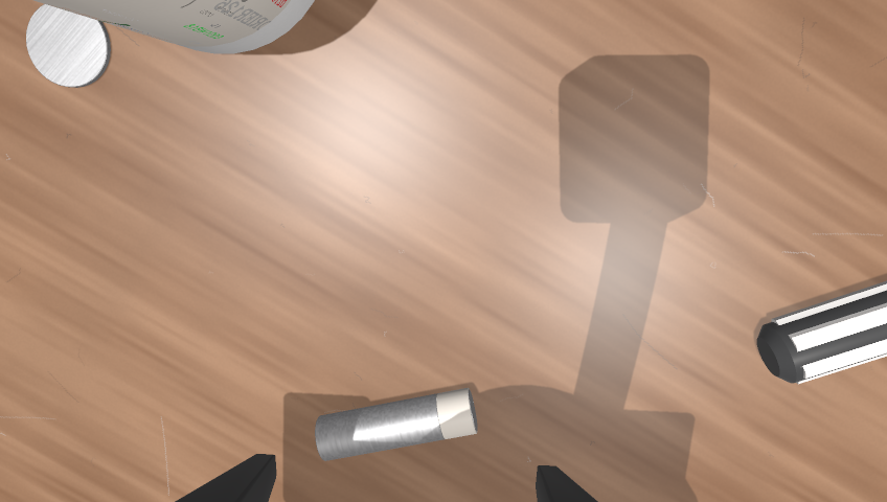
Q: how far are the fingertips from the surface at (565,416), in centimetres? 5.9 cm
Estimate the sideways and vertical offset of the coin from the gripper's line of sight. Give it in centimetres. Left 10.3 cm, up 11.1 cm
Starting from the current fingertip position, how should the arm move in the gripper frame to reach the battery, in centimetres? Left 0.5 cm, up 0.0 cm, forward 2.0 cm
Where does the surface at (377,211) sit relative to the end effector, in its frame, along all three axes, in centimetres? Left 1.1 cm, up 6.3 cm, forward 4.1 cm
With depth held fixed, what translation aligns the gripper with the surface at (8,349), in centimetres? Left 13.7 cm, up 1.5 cm
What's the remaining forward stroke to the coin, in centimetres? 4.8 cm
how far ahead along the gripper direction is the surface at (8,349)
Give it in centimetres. 4.0 cm
